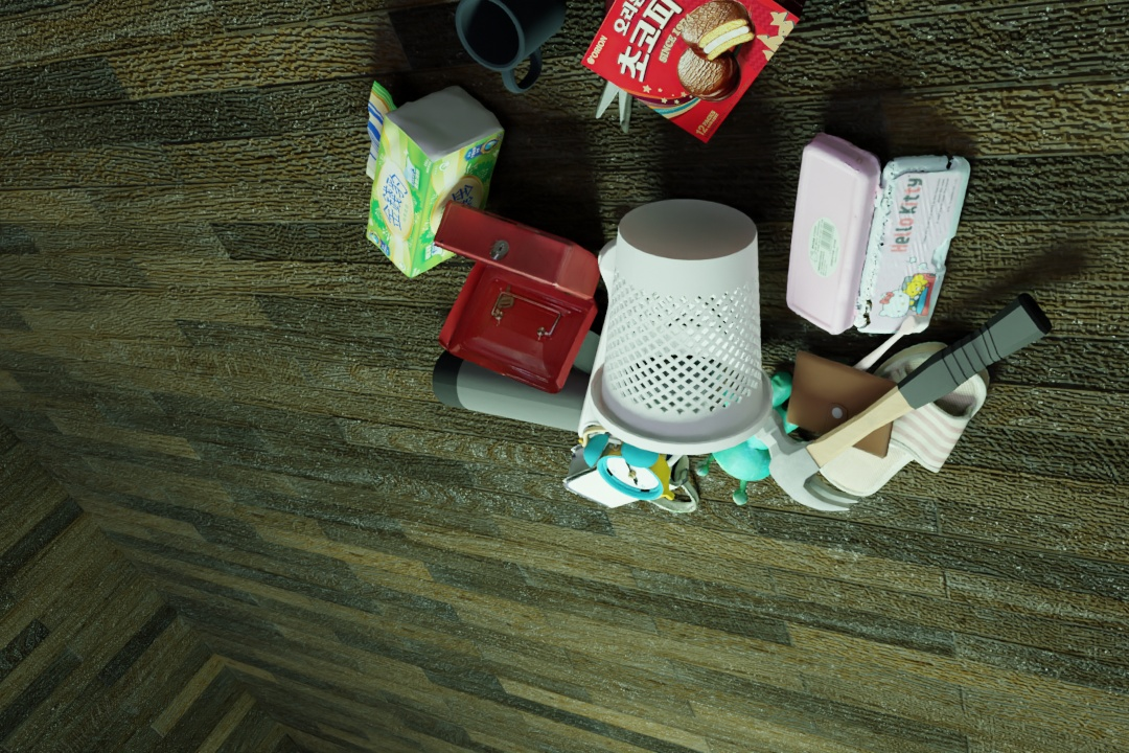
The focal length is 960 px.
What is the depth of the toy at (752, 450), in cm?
112.6
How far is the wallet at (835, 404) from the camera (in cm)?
101.4
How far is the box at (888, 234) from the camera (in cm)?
88.5
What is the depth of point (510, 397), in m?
1.200
